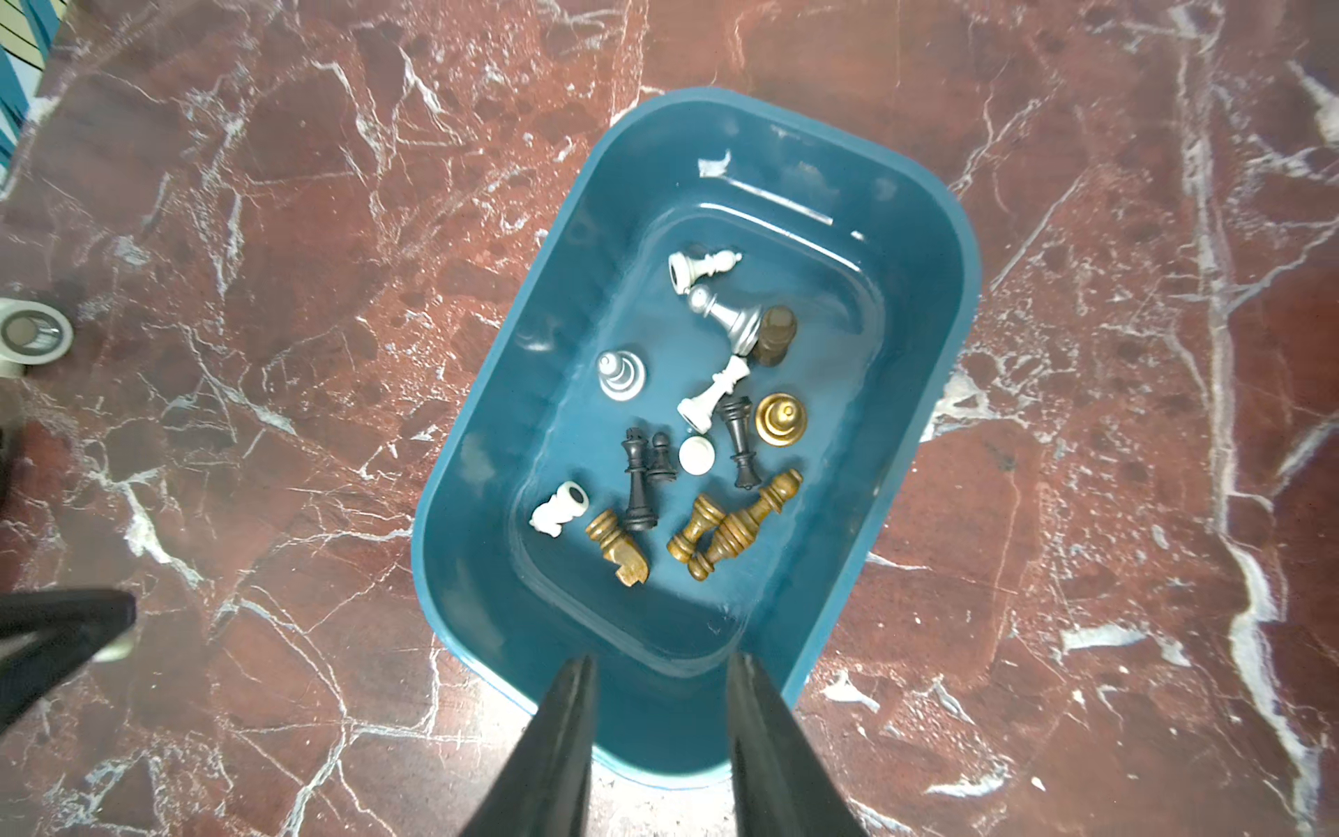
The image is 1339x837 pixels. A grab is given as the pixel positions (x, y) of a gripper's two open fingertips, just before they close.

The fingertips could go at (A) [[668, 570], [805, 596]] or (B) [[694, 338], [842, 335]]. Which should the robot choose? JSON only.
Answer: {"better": "B", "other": "slips"}

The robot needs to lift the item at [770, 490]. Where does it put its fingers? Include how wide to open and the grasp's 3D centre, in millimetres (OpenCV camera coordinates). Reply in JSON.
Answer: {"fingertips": [[697, 345], [841, 364]], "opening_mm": 67, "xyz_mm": [52, -25, 223]}

